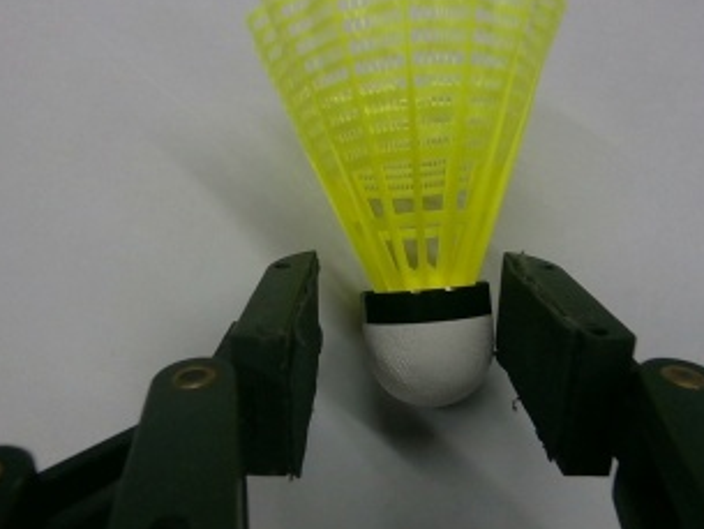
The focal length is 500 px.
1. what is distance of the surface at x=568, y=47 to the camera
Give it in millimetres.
Roughly 146mm from the viewpoint.
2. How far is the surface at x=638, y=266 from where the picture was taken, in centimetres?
I'd estimate 12.5cm.
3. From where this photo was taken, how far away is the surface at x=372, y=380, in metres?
Somewhere near 0.113m.
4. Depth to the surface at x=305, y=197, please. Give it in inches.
Around 5.0in.
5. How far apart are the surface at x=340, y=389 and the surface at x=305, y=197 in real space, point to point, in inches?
Roughly 1.9in.
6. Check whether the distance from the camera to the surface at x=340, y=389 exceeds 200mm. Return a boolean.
false
